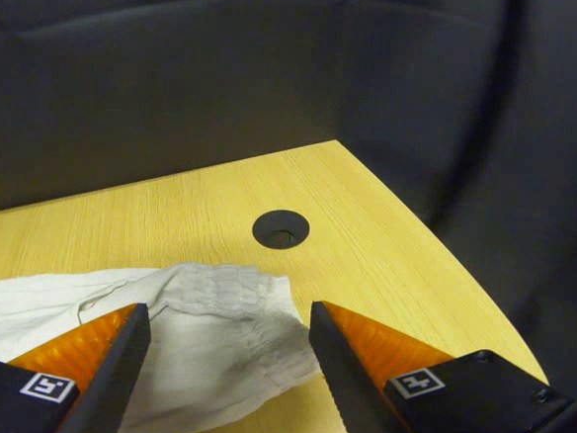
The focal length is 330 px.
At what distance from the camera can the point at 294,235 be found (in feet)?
0.978

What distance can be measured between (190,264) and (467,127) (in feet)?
1.488

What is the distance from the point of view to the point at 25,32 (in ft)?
0.477

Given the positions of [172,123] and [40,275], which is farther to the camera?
[172,123]

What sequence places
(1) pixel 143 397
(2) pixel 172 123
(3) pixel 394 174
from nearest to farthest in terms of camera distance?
(1) pixel 143 397 < (2) pixel 172 123 < (3) pixel 394 174

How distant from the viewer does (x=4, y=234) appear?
25.1 centimetres

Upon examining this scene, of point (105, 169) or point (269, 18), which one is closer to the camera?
point (269, 18)

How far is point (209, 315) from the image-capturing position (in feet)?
0.680

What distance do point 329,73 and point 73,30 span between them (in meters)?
0.275

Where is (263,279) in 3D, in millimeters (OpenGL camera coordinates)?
(-18, -55, -241)

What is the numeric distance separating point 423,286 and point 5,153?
17.24 inches

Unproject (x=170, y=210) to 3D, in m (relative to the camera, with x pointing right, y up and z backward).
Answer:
(-0.123, 0.006, -0.316)

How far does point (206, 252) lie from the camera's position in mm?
273

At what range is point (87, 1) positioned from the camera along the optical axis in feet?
0.505

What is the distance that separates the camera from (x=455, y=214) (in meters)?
0.460

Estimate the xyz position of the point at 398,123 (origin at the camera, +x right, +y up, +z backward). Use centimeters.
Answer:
(17.7, 15.5, -45.2)

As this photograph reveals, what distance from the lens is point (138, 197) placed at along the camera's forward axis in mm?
330

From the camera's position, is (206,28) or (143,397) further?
(206,28)

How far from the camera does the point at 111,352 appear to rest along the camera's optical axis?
97mm

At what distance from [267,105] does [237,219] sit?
15.2 cm

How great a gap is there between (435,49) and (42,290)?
550mm

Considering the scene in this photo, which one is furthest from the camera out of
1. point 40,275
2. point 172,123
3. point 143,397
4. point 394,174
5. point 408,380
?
point 394,174

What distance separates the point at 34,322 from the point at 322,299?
0.234 meters
